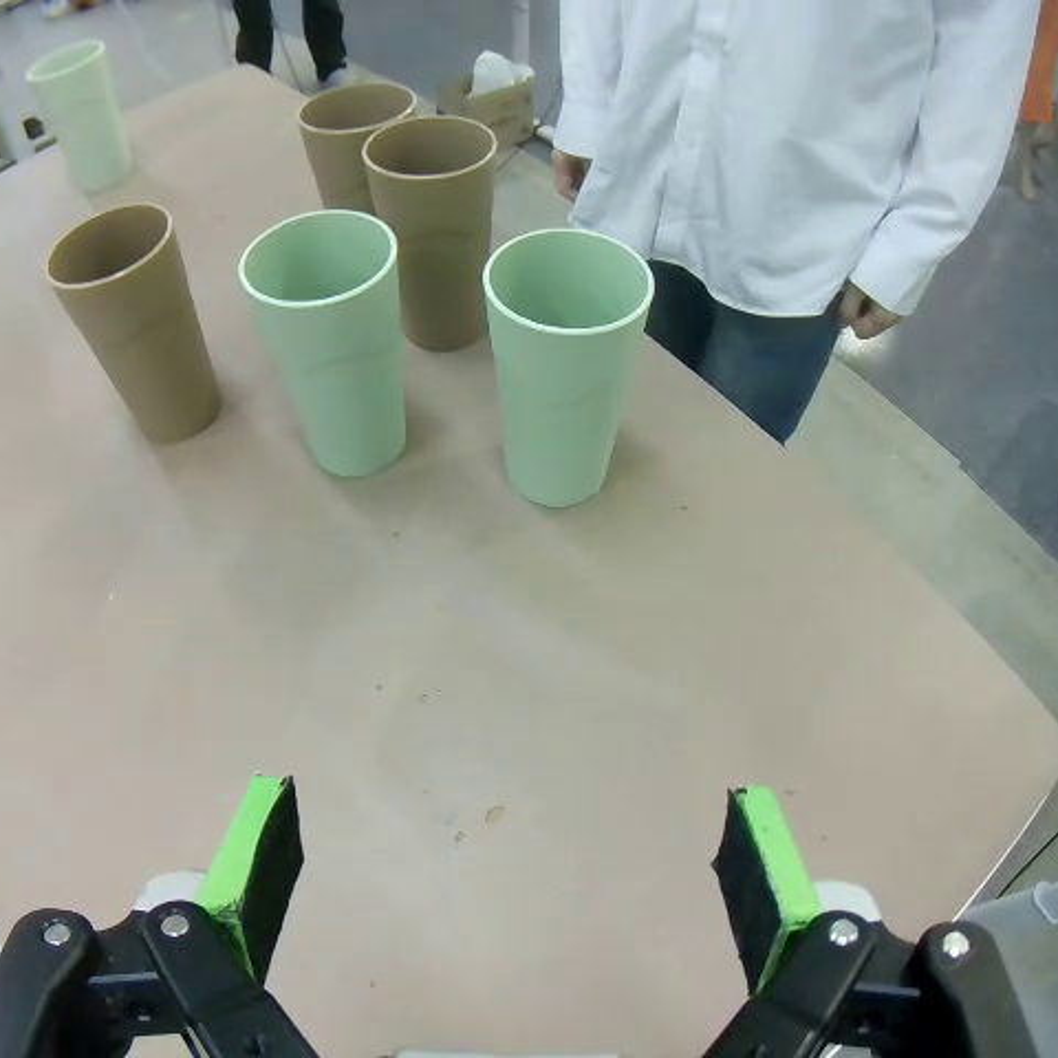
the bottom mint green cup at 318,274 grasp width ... 7.6 cm
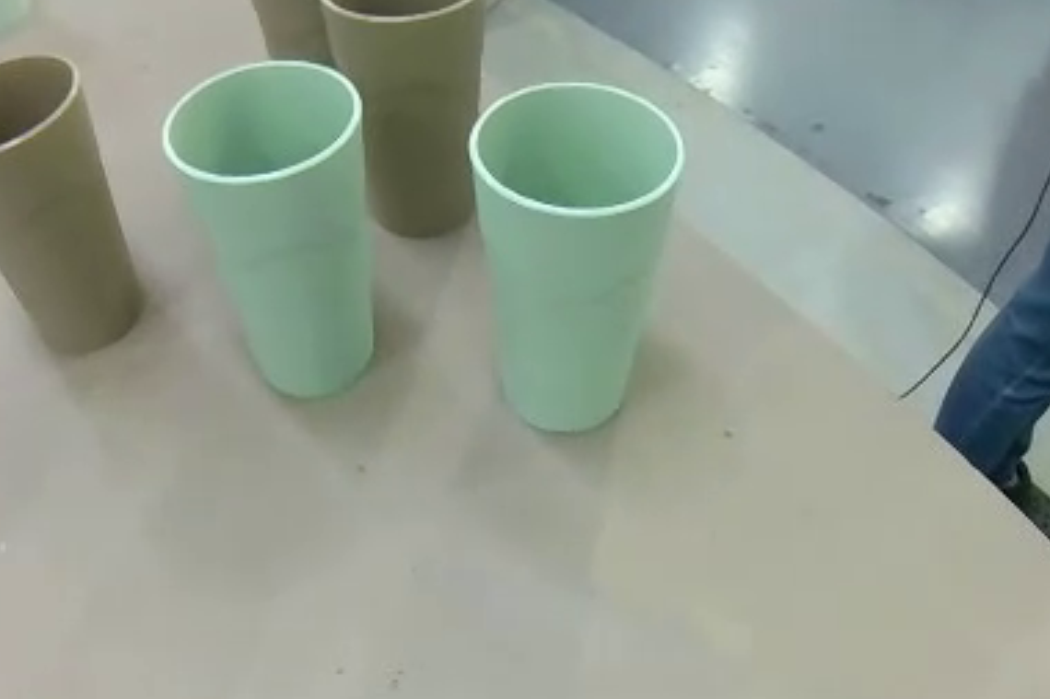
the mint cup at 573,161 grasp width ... 7.2 cm
